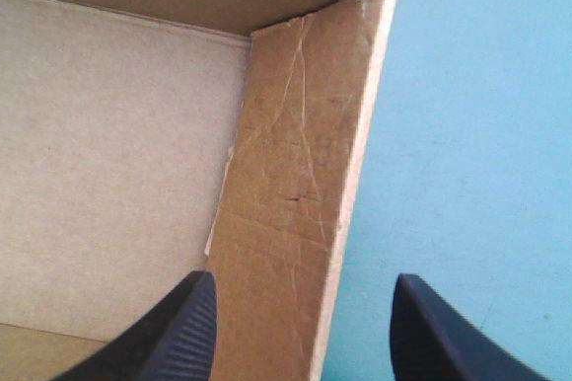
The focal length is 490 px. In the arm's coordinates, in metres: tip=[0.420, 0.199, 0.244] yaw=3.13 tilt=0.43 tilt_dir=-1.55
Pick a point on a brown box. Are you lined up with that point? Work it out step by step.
Brown box: at (178, 113)
Where the gripper would land: (303, 278)
Offset right in the picture ≈ -0.068 m
Offset up in the picture ≈ 0.075 m
Picture right, in the arm's axes = (cos(yaw), sin(yaw)) = (cos(3.13), sin(3.13)) = (-1.000, 0.012)
Picture up, in the arm's axes = (-sin(yaw), cos(yaw)) = (-0.012, -1.000)
Move = offset right * picture right + offset up * picture up = -0.068 * (-1.000, 0.012) + 0.075 * (-0.012, -1.000) = (0.067, -0.076) m
Target = tip + move = (0.420, 0.199) + (0.067, -0.076) = (0.487, 0.123) m
Distance to move = sqrt(0.067^2 + (-0.076)^2) = 0.101 m
Lined up (within 0.02 m)? 0.101 >= 0.02, so no
